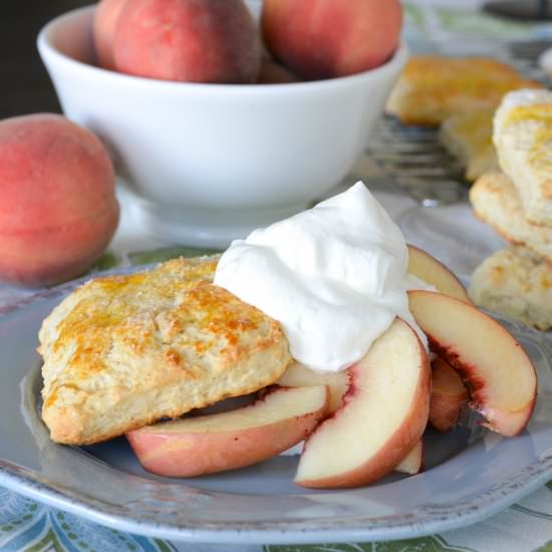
Give me the width of the whipped cream dollop, please. Use cm. No need to be exact.
Answer:
7 centimetres
Let me know the depth of the white ceramic bowl. Use cm. No need to be exact.
Answer:
61 centimetres
How far is the peach slice with red skin at (x=231, y=434) from the white ceramic bowl at (x=216, y=134)? Use cm. No need to be exact.
Answer:
20 centimetres
What's the distance to the peach slice with red skin at (x=231, y=434) from the camera position? Use cm. No need to be exact.
Answer:
44 centimetres
Along its longest axis, how long is the peach slice with red skin at (x=231, y=434)? Use cm. No need to be exact.
Answer:
6 centimetres
